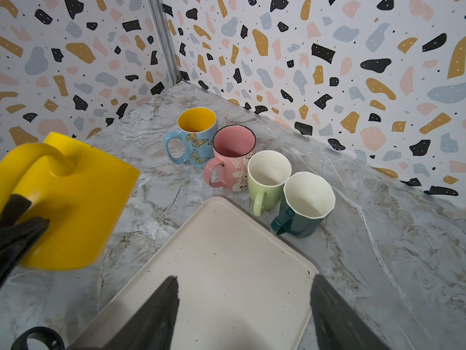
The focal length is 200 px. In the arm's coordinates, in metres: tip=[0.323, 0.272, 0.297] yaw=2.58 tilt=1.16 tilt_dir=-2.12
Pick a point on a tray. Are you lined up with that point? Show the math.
Tray: pixel (246, 278)
Where the gripper would land, going straight down: (245, 329)
Offset right in the picture ≈ 0.001 m
Offset up in the picture ≈ 0.067 m
Picture right, in the arm's axes = (cos(yaw), sin(yaw)) = (cos(2.58), sin(2.58)) = (-0.846, 0.533)
Picture up, in the arm's axes = (-sin(yaw), cos(yaw)) = (-0.533, -0.846)
Move = offset right × picture right + offset up × picture up = 0.001 × (-0.846, 0.533) + 0.067 × (-0.533, -0.846) = (-0.037, -0.056) m
New position = tip + move = (0.323, 0.272) + (-0.037, -0.056) = (0.286, 0.216) m
Length of the move = √((-0.037)² + (-0.056)²) = 0.067 m
Lined up (within 0.02 m)? 0.067 ≥ 0.02, so no
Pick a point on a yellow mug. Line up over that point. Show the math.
Yellow mug: pixel (77, 184)
Where the gripper would land, going straight down: (245, 329)
Offset right in the picture ≈ -0.134 m
Offset up in the picture ≈ 0.074 m
Picture right, in the arm's axes = (cos(yaw), sin(yaw)) = (cos(2.58), sin(2.58)) = (-0.846, 0.533)
Picture up, in the arm's axes = (-sin(yaw), cos(yaw)) = (-0.533, -0.846)
Move = offset right × picture right + offset up × picture up = -0.134 × (-0.846, 0.533) + 0.074 × (-0.533, -0.846) = (0.074, -0.134) m
New position = tip + move = (0.323, 0.272) + (0.074, -0.134) = (0.397, 0.138) m
Length of the move = √(0.074² + (-0.134)²) = 0.153 m
Already lined up (within 0.02 m)? 0.153 ≥ 0.02, so no
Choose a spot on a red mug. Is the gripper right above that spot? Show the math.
Red mug: pixel (234, 140)
Where the gripper would land, going straight down: (245, 329)
Offset right in the picture ≈ -0.021 m
Offset up in the picture ≈ 0.304 m
Picture right, in the arm's axes = (cos(yaw), sin(yaw)) = (cos(2.58), sin(2.58)) = (-0.846, 0.533)
Picture up, in the arm's axes = (-sin(yaw), cos(yaw)) = (-0.533, -0.846)
Move = offset right × picture right + offset up × picture up = -0.021 × (-0.846, 0.533) + 0.304 × (-0.533, -0.846) = (-0.144, -0.268) m
New position = tip + move = (0.323, 0.272) + (-0.144, -0.268) = (0.179, 0.004) m
Length of the move = √((-0.144)² + (-0.268)²) = 0.304 m
Lined up (within 0.02 m)? 0.304 ≥ 0.02, so no
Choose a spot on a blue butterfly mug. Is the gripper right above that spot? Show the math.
Blue butterfly mug: pixel (199, 135)
Where the gripper would land, going straight down: (245, 329)
Offset right in the picture ≈ -0.092 m
Offset up in the picture ≈ 0.297 m
Picture right, in the arm's axes = (cos(yaw), sin(yaw)) = (cos(2.58), sin(2.58)) = (-0.846, 0.533)
Picture up, in the arm's axes = (-sin(yaw), cos(yaw)) = (-0.533, -0.846)
Move = offset right × picture right + offset up × picture up = -0.092 × (-0.846, 0.533) + 0.297 × (-0.533, -0.846) = (-0.080, -0.300) m
New position = tip + move = (0.323, 0.272) + (-0.080, -0.300) = (0.243, -0.028) m
Length of the move = √((-0.080)² + (-0.300)²) = 0.310 m
Lined up (within 0.02 m)? 0.310 ≥ 0.02, so no
